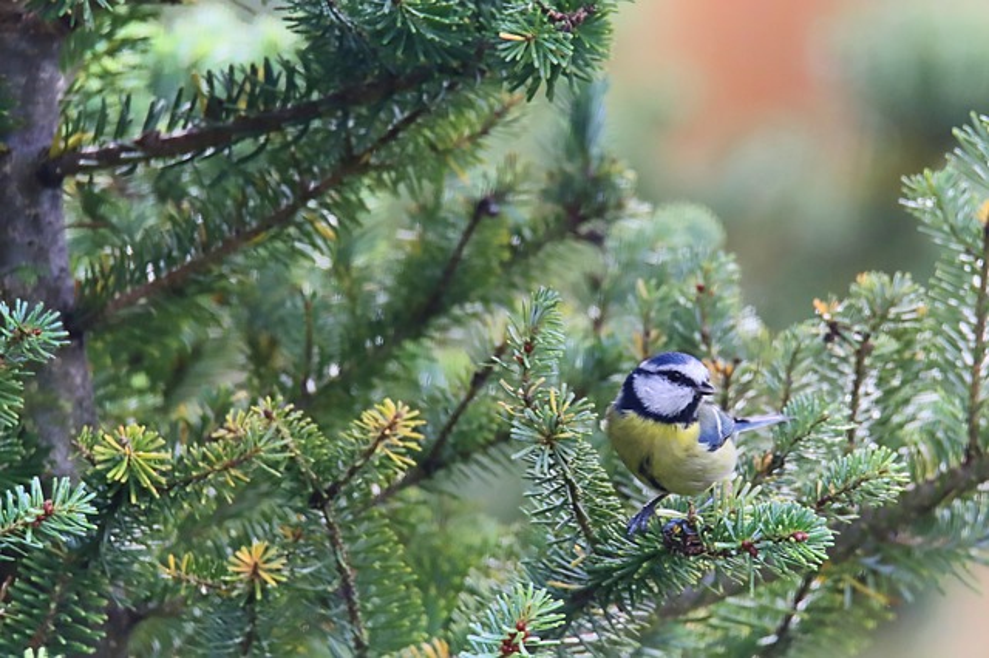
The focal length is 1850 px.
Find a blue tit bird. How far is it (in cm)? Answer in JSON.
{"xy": [674, 430], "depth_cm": 75.1}
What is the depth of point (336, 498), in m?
0.70
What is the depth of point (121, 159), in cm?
74.2
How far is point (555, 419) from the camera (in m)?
0.64
